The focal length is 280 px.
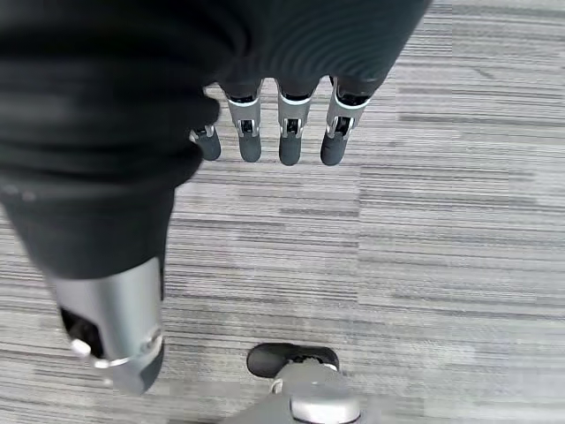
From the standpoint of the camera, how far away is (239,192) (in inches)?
24.49

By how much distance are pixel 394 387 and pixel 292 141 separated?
57.8 cm

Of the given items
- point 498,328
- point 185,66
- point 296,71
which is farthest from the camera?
point 498,328

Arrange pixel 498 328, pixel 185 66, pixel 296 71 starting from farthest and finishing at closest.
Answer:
pixel 498 328, pixel 296 71, pixel 185 66

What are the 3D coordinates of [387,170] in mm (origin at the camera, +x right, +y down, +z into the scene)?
(257, -116, 605)

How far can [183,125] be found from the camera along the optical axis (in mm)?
61

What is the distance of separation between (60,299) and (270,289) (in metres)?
0.543

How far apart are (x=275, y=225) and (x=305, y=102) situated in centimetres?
46.3

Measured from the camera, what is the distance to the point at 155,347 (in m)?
0.085

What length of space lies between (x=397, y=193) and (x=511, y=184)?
233 millimetres

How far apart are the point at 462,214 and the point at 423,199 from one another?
0.083 metres

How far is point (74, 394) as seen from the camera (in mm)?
605

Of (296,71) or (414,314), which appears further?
(414,314)

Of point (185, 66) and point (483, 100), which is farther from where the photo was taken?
point (483, 100)

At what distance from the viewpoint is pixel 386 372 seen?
1.829 ft

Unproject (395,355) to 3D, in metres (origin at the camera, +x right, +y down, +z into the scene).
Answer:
(0.254, 0.265, 0.560)

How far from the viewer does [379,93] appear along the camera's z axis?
2.048 ft

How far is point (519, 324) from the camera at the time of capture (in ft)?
1.811

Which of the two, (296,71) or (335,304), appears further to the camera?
(335,304)

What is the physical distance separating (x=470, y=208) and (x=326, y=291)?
0.347 meters

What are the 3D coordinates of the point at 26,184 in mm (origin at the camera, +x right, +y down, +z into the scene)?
(-41, -7, 47)

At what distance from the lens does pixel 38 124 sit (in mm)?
44

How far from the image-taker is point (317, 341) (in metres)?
0.571
